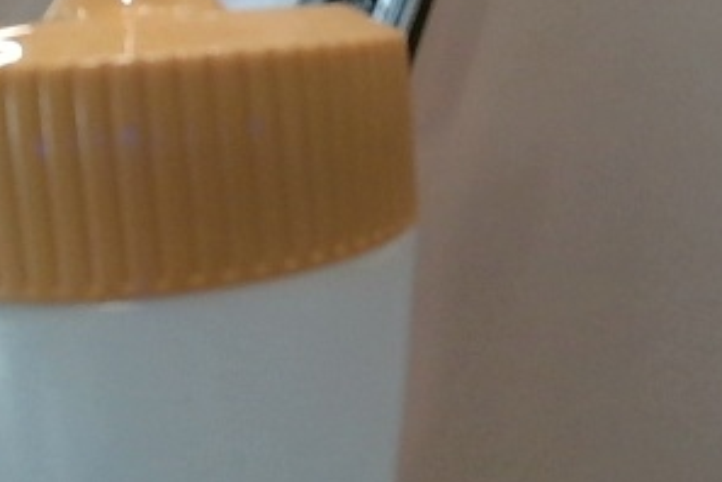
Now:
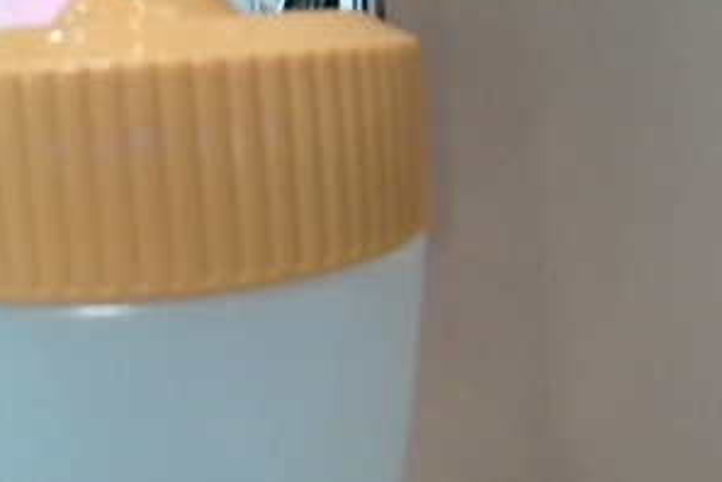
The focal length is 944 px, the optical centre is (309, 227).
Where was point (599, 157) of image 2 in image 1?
[615, 60]
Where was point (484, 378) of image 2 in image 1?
[437, 242]
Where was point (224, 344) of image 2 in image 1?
moved
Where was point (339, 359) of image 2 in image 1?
moved
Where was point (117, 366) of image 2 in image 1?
moved
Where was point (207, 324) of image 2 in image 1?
moved
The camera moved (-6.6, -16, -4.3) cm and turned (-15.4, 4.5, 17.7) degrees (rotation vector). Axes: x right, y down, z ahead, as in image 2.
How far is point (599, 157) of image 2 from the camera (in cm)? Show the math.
In image 1: (615, 60)
Lens distortion: small
With the camera's turn undone = (615, 60) rotated by (15.4, -4.5, -17.7) degrees = (451, -296)
Disparity in y = -296 - 157 = -453 px
Pixels from centre = -296 - 227 = -523 px
Depth = (focal length × move down - pixels from centre × move ahead) / disparity = (944 × (-16) - (-523) × (-4.3)) / (-453) = (-15104 - 2248.9) / (-453) = -17352.9 / (-453) = 38.3 cm
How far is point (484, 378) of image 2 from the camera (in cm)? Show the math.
In image 1: (437, 242)
Lens distortion: small
With the camera's turn undone = (437, 242) rotated by (15.4, -4.5, -17.7) degrees = (325, -42)
Disparity in y = -42 - 378 = -420 px
Pixels from centre = -42 - 227 = -269 px
Depth = (focal length × move down - pixels from centre × move ahead) / disparity = (944 × (-16) - (-269) × (-4.3)) / (-420) = (-15104 - 1156.7) / (-420) = -16260.7 / (-420) = 38.7 cm
